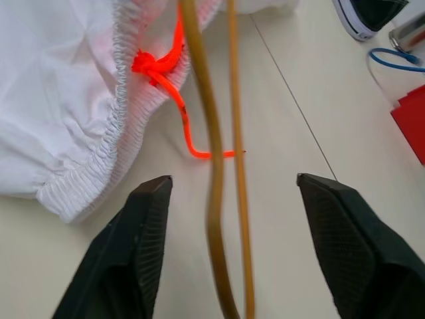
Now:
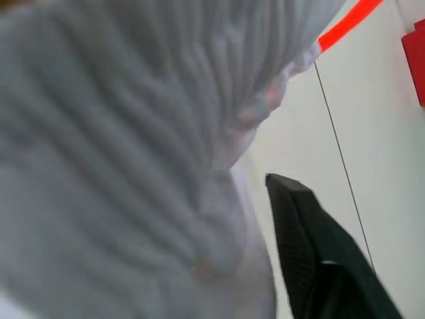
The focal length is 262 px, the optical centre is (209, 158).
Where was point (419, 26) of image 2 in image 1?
[404, 102]
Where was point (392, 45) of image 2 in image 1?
[382, 117]
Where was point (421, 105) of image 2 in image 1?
[423, 164]
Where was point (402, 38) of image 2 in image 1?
[391, 112]
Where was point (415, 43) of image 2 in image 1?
[404, 115]
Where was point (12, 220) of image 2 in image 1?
out of view
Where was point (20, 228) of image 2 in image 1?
out of view
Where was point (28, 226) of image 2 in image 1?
out of view
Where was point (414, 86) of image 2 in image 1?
[412, 148]
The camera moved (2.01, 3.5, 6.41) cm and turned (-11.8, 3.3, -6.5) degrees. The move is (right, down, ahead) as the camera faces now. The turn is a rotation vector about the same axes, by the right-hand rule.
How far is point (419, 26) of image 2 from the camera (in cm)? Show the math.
In image 1: (404, 102)
Lens distortion: small
Corrected for the turn = (404, 102) rotated by (11.8, -3.3, 6.5) degrees = (400, 69)
Shift in y = 69 - 26 = 43 px
Pixels from centre = 69 - 158 = -89 px
Depth = (focal length · move down - pixels from centre · move ahead) / shift = (262 · 3.5 - (-89) · 6.41) / 43 = (917 - (-570.49)) / 43 = 1487.49 / 43 = 34.6 cm
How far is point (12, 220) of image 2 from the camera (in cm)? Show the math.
In image 1: out of view, so can't triangulate
Estimated depth ≈ 8.1 cm
